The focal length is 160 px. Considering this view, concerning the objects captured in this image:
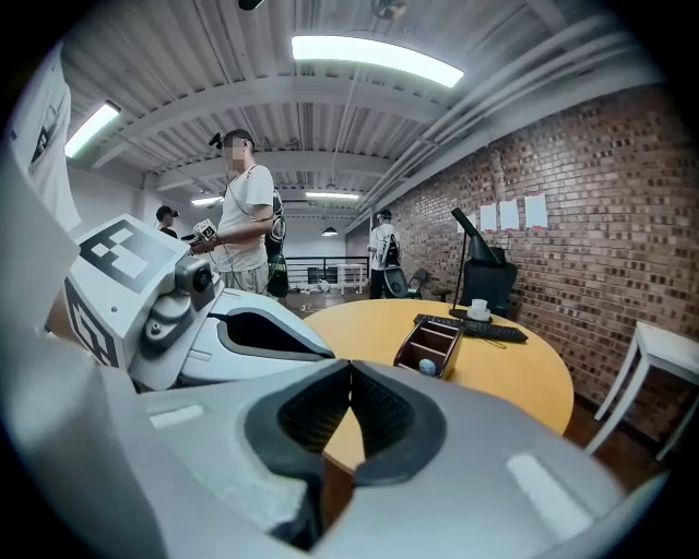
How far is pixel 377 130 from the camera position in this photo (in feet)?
6.69

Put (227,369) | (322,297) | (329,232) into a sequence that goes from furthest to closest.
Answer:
(329,232) > (322,297) > (227,369)

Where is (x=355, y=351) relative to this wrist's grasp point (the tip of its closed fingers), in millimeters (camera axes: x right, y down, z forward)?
(19, 169, 373)

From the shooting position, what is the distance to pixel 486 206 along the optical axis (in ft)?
4.86

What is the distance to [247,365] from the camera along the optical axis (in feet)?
0.29

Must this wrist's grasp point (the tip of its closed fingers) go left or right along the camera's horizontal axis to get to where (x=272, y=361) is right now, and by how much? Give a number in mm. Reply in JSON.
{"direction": "left", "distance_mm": 48}

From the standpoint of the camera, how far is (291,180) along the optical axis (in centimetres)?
370.8

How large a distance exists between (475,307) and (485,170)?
184.5 cm

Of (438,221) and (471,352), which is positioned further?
(438,221)

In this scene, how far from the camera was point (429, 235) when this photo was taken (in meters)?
2.57

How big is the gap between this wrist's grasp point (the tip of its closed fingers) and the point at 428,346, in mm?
335

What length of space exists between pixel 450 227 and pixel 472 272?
1011mm

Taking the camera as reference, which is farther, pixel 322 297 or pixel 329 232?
pixel 329 232

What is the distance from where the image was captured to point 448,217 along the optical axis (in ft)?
6.94

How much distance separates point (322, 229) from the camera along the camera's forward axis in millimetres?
4868

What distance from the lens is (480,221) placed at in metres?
1.60

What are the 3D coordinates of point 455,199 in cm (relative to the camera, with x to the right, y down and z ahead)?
(144.0, -109.7, 192.2)

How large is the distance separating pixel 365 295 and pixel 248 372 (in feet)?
13.49

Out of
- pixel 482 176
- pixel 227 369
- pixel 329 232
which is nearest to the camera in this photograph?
pixel 227 369

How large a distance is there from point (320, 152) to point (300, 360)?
3.47m

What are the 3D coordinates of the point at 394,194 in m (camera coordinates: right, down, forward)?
(1.037, -2.011, 3.635)

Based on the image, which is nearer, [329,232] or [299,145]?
[299,145]

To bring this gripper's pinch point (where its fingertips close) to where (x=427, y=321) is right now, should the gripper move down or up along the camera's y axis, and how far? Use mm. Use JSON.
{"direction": "down", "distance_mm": 59}

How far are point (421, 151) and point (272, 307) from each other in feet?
9.33

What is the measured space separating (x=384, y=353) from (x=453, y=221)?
2.29 metres

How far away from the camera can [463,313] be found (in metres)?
0.70

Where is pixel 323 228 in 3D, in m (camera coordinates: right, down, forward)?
(-0.848, -1.526, 4.872)
